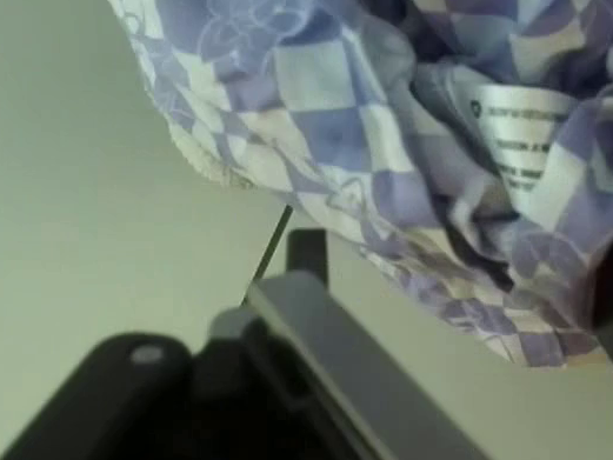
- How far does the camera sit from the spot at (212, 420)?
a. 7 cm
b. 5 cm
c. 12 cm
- c. 12 cm
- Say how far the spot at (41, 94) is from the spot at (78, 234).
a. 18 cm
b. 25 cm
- a. 18 cm
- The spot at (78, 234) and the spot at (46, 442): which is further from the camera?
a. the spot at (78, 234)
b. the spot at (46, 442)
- a. the spot at (78, 234)
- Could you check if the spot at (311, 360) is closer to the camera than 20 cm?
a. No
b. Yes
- b. Yes
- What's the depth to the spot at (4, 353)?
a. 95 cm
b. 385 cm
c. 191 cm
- a. 95 cm
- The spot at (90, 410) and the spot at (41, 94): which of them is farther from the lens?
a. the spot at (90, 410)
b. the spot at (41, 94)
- b. the spot at (41, 94)
